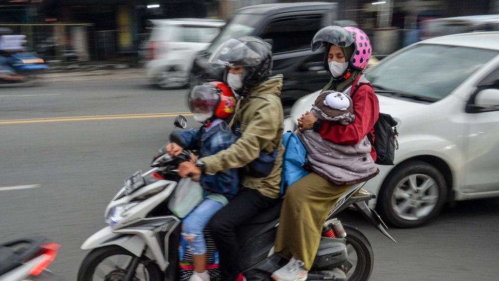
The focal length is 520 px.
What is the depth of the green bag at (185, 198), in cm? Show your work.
Endpoints: (198, 182), (179, 218)
Real size ≈ 24.7 cm
Size in pixels = √((198 − 179)² + (218 − 182)²) = 41 px
Distance from the camera = focal length × real size ÷ size in pixels = 520 × 24.7 ÷ 41 = 313.3 cm
